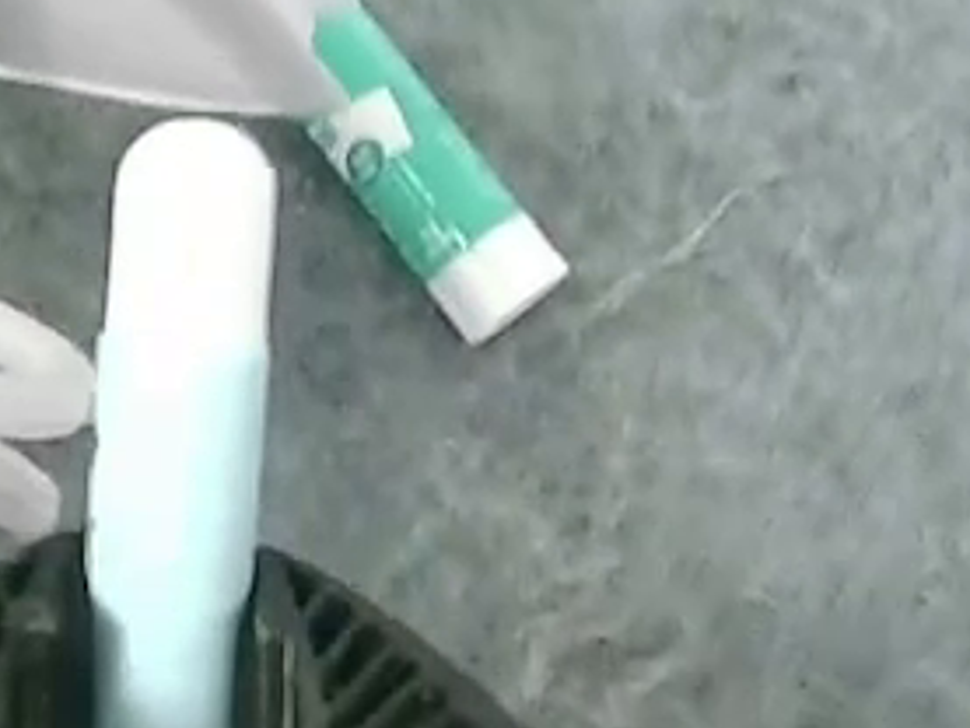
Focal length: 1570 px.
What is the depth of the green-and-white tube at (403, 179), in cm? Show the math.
Actual size ~ 2.0 cm
Edge pixels: (365, 210), (462, 134)
Size in pixels = sqrt((462 - 365)**2 + (210 - 134)**2) = 123 px
Depth = focal length * actual size / size in pixels = 1570 * 2.0 / 123 = 25.5 cm
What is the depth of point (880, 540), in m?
0.259
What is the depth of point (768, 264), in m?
0.271
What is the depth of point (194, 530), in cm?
12.6
